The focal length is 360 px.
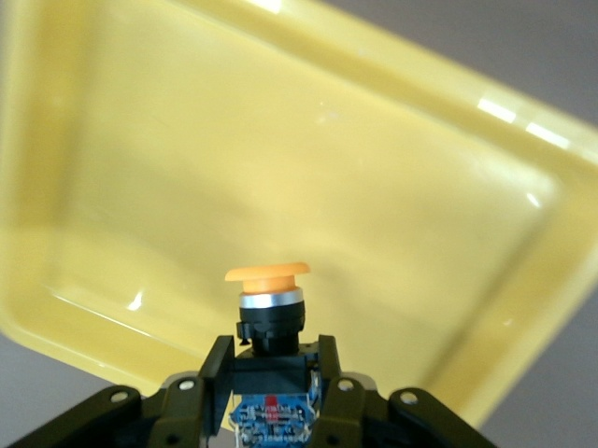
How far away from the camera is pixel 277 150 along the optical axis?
0.213 metres

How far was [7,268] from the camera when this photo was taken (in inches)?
9.22

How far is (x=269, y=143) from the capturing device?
212 millimetres

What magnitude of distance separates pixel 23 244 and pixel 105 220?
0.054 m

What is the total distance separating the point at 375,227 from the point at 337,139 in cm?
5.8

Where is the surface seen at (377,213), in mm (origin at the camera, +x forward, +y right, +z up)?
(219, 46, 7)

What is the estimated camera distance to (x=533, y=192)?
207 mm

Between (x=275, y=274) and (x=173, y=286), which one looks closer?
(x=275, y=274)

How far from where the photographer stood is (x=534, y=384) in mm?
245

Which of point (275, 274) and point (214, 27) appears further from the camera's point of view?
point (214, 27)

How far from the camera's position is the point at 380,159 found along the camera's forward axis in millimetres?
209

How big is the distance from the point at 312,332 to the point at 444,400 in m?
0.100

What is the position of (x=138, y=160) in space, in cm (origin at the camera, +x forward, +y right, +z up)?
(22.3, -10.1, 4.1)

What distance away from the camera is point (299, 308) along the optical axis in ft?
0.503

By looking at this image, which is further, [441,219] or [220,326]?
[220,326]

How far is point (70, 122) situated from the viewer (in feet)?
0.712

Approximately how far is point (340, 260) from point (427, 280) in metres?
0.057
